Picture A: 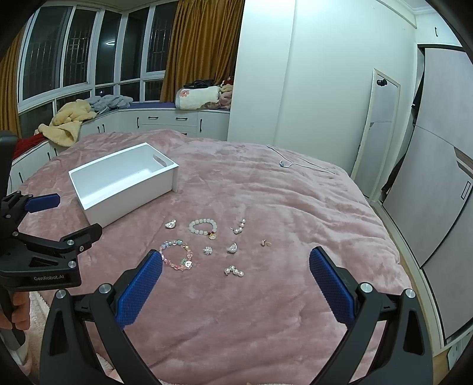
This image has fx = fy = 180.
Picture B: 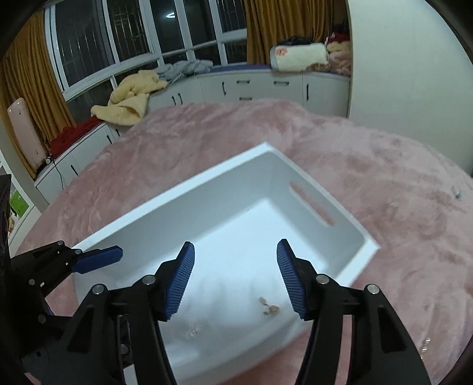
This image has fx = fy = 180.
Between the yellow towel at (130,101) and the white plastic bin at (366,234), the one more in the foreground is the white plastic bin.
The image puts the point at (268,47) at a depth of 52.6 inches.
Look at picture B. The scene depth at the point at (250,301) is 7.9 inches.
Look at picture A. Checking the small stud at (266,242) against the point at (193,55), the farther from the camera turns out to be the point at (193,55).
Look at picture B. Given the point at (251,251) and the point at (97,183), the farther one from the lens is the point at (97,183).
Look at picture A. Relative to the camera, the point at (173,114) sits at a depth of 66.9 inches.
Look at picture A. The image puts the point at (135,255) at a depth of 13.4 inches.
